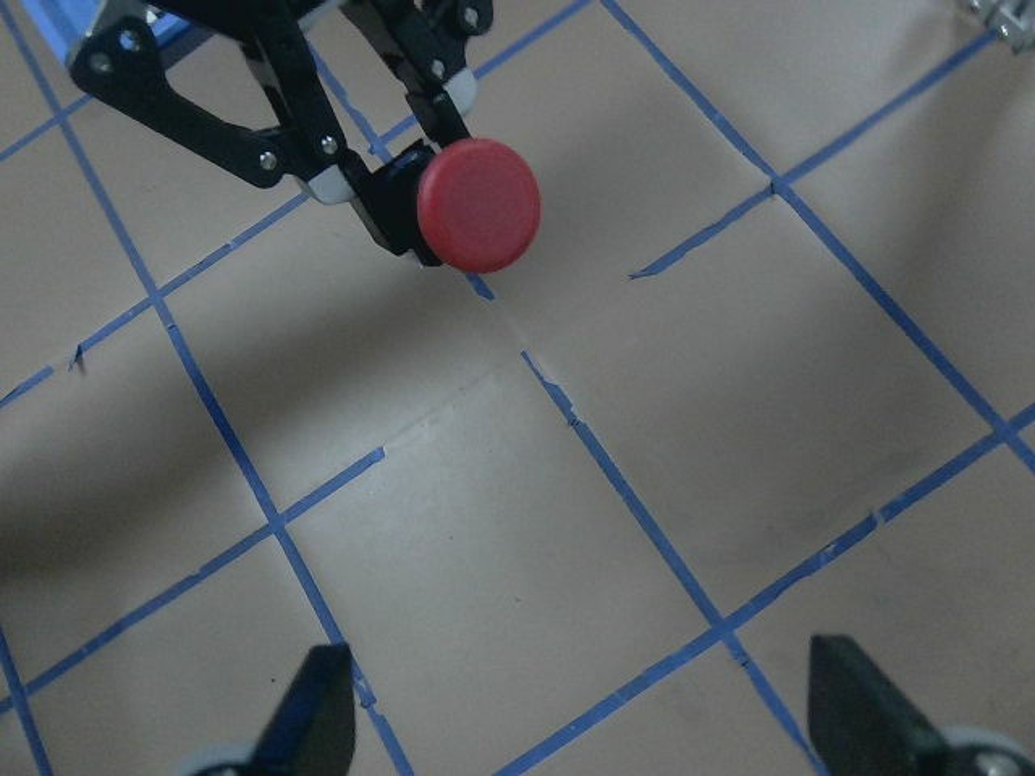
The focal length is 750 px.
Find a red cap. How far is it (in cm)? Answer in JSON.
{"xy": [479, 193], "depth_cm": 23.0}
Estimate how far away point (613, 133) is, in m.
0.628
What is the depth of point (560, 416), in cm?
57.4
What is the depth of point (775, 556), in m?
0.523
